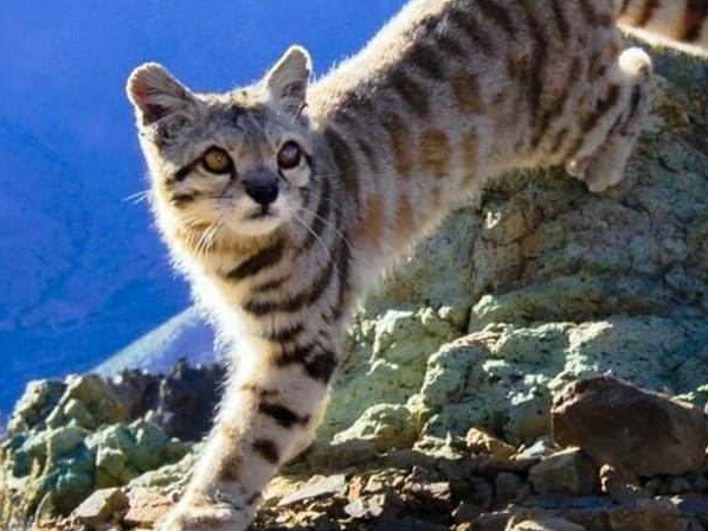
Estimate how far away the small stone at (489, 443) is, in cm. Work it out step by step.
Edges: (465, 434), (511, 457)
Physical size ~ 17.8 cm
Size in pixels = sqrt((511 - 465)**2 + (457 - 434)**2) = 51 px
Focal length ~ 1530 px
Distance = focal length * physical size / size in pixels = 1530 * 17.8 / 51 = 534.0 cm
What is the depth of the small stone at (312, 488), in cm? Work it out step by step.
Edges: (278, 502), (347, 484)
Physical size ~ 24.6 cm
Size in pixels = sqrt((347 - 278)**2 + (502 - 484)**2) = 71 px
Distance = focal length * physical size / size in pixels = 1530 * 24.6 / 71 = 530.1 cm
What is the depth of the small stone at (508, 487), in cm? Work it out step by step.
Edges: (493, 487), (527, 487)
Physical size ~ 10.7 cm
Size in pixels = 527 - 493 = 34 px
Distance = focal length * physical size / size in pixels = 1530 * 10.7 / 34 = 481.5 cm
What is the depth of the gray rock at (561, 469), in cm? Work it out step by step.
Edges: (527, 476), (597, 476)
Physical size ~ 21.5 cm
Size in pixels = 597 - 527 = 70 px
Distance = focal length * physical size / size in pixels = 1530 * 21.5 / 70 = 469.9 cm
